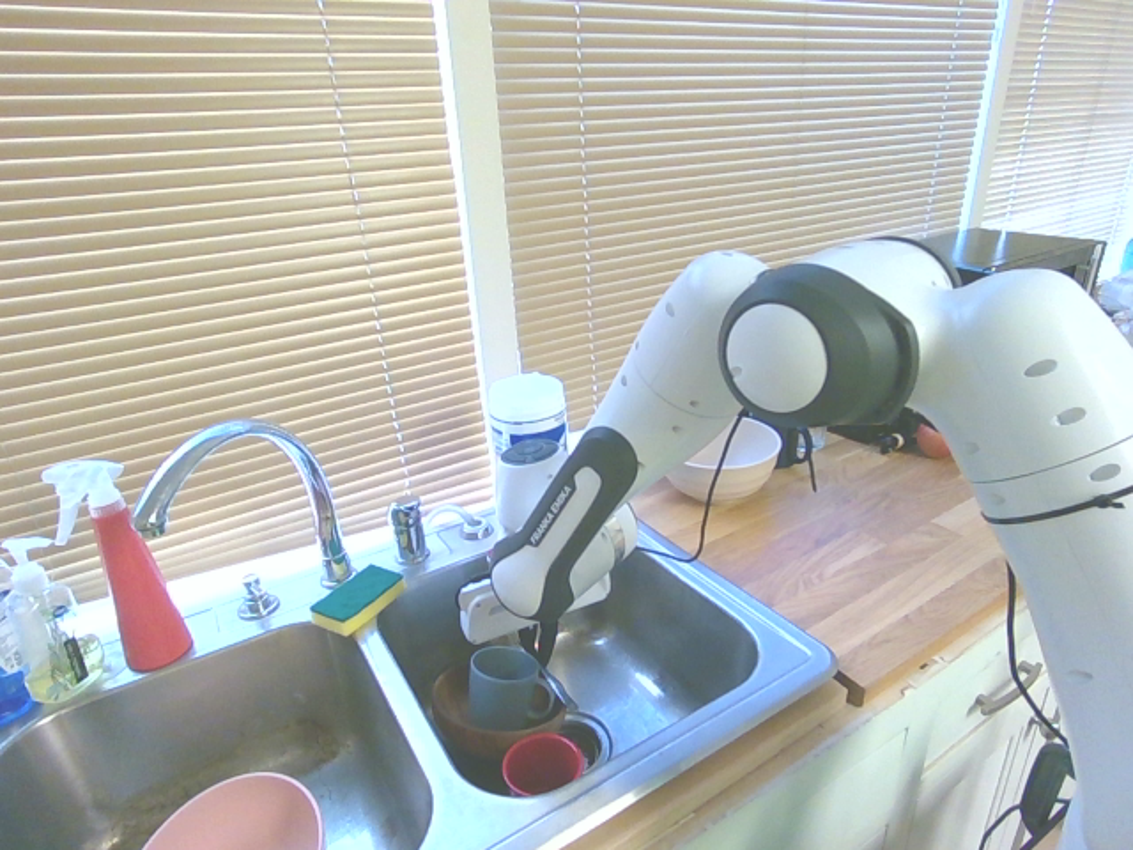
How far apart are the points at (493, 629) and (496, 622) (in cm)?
1.1
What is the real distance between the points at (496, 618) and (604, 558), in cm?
20.9
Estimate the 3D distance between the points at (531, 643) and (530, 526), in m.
0.32
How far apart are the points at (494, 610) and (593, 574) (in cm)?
19.6
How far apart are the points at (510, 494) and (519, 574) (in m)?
0.12
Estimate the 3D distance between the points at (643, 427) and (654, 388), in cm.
3.6
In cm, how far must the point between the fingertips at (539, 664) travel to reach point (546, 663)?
1.7
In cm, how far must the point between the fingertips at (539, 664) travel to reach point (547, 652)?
3.3
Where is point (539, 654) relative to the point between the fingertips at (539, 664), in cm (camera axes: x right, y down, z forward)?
0.1, -2.3, -2.6
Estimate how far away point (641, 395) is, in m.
0.58
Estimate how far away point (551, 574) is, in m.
0.66
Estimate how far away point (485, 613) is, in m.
0.85
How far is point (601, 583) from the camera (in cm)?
91.2
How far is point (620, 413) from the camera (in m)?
0.60
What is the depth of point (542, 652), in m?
0.93
